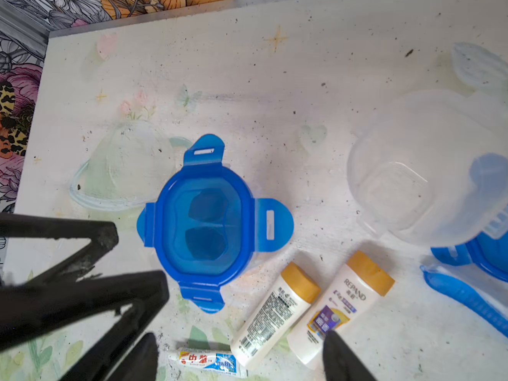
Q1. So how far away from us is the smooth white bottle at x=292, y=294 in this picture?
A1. 279 mm

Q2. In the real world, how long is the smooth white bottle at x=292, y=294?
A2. 122 mm

